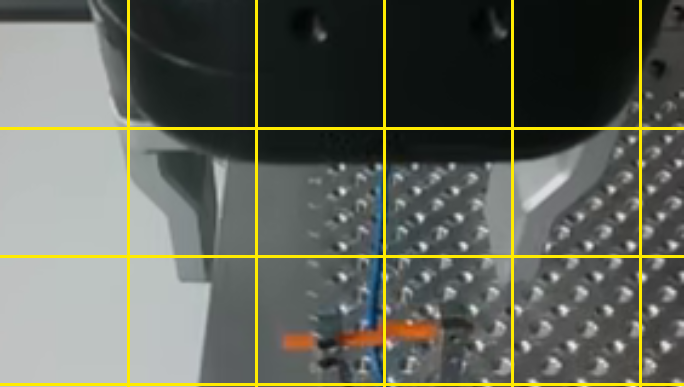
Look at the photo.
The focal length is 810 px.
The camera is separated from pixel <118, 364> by 116.7cm.
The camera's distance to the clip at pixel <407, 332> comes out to 17.3cm.
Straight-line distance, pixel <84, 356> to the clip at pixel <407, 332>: 110.1cm.
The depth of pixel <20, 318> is 123.1cm.
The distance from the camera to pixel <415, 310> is 37.7cm.
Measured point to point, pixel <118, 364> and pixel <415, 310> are 89.1cm apart.
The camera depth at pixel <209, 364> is 35.6cm.
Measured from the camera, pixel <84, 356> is 117.8cm away.
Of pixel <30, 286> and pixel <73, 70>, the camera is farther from pixel <73, 70>.
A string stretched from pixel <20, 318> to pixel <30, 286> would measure 6.4cm.
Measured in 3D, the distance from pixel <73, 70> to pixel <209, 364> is 146.1cm.
